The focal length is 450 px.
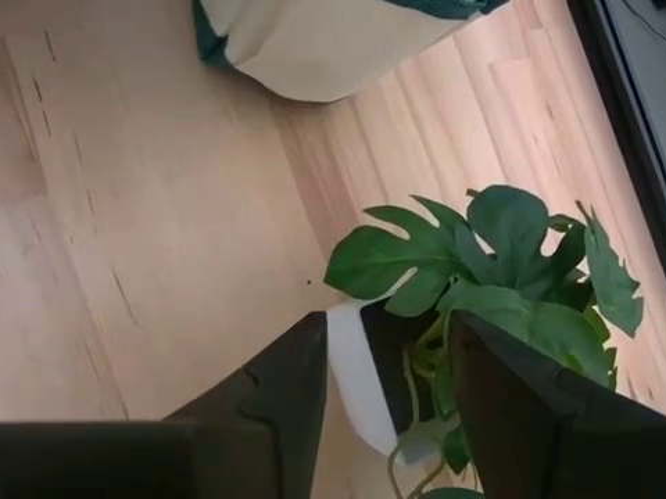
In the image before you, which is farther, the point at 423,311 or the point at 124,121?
the point at 124,121

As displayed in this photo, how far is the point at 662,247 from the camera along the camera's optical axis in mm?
352

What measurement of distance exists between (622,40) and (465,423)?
37.6 cm

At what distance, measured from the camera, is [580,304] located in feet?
0.455

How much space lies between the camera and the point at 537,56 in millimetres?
332

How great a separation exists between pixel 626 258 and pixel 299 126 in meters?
0.271

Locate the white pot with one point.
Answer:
(360, 374)

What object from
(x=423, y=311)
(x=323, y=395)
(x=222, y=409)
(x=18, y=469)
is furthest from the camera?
(x=423, y=311)

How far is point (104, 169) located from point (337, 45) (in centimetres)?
11.7

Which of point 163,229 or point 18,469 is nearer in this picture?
point 18,469

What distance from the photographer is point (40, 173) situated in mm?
196

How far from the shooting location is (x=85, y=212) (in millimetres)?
200

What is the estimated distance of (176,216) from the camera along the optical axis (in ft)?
0.703

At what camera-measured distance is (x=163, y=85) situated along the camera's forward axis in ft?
0.727

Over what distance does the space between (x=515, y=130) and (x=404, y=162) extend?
0.324 ft

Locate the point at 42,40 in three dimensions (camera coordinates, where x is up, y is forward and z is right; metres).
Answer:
(0.093, 0.204, -0.129)

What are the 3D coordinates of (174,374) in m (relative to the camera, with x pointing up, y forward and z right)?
(-0.056, 0.203, -0.071)

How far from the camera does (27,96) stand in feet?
0.651
